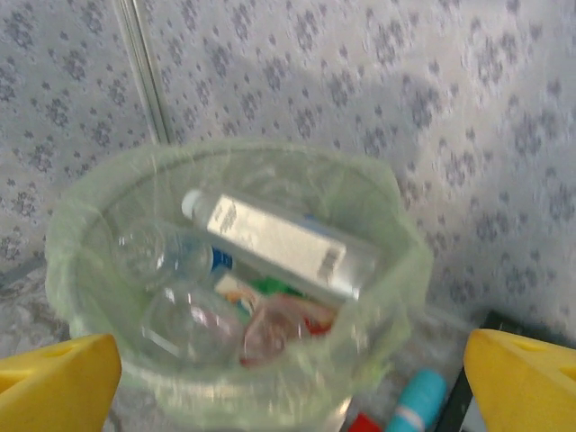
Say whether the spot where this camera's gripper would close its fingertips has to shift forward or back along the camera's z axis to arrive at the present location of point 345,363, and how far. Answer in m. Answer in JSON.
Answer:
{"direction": "forward", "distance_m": 0.086}

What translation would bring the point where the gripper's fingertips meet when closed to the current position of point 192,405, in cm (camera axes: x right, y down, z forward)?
(-5.1, 6.2, 8.7)

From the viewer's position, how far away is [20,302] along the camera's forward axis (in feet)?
1.874

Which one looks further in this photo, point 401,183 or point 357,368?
point 401,183

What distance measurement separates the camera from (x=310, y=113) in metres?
0.528

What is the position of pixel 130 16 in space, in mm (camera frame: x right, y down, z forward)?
(-285, -360, 627)

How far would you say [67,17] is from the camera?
56.5 cm

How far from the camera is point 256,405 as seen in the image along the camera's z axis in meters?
0.178

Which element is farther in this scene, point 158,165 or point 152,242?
point 158,165

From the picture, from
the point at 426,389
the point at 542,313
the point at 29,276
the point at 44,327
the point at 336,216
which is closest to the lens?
the point at 336,216

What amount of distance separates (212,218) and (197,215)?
0.025 meters

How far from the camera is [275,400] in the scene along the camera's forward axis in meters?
0.178

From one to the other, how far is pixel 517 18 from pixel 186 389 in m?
0.407

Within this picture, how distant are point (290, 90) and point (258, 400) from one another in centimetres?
45.0

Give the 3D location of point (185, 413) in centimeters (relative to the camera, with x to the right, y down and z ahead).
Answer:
(-5.5, 10.4, 18.4)

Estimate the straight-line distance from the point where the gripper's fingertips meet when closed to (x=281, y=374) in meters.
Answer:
0.099

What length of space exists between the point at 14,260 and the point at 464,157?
2.516ft

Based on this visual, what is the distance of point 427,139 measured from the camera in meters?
0.437

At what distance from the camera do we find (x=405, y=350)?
49.2 centimetres

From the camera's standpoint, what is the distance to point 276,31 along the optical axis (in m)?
0.488

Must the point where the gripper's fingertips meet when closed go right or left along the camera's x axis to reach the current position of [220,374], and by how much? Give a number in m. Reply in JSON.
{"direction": "left", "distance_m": 0.037}

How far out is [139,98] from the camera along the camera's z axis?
2.354 ft

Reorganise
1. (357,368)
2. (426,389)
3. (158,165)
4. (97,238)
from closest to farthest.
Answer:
(357,368)
(97,238)
(158,165)
(426,389)

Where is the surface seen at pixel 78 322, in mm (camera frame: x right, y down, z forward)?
(-127, 64, 210)

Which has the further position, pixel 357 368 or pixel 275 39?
pixel 275 39

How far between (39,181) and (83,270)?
1.628ft

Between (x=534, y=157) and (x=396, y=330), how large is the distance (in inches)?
11.70
